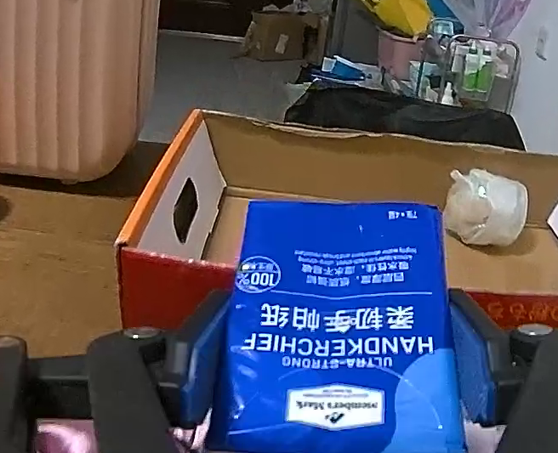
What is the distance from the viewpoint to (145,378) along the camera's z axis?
0.093 m

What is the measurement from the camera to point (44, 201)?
48.5 cm

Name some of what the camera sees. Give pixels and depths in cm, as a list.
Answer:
- blue handkerchief pack [338,331]: 13.7 cm
- cardboard box [166,259]: 30.1 cm
- wooden table [2,268]: 39.5 cm

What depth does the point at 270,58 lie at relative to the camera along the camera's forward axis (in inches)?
166.38

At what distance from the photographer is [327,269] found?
0.151m

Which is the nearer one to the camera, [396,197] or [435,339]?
[435,339]

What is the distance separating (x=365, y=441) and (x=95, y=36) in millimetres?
399

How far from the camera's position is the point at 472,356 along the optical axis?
0.115 meters

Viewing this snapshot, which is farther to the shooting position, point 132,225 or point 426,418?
point 132,225

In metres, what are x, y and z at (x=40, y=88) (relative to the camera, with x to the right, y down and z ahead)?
(-0.186, -0.101, 0.460)

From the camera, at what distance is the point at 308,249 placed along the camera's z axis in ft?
0.513

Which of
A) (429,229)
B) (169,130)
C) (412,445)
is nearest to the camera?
(412,445)

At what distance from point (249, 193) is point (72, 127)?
156mm

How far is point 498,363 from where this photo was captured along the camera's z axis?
10.5 cm

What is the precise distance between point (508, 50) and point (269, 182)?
1.714 meters

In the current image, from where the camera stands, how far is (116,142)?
0.495 metres

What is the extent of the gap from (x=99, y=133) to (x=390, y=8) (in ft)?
7.748

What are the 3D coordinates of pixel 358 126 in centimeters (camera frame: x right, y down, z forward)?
(16.4, -20.7, 130.0)
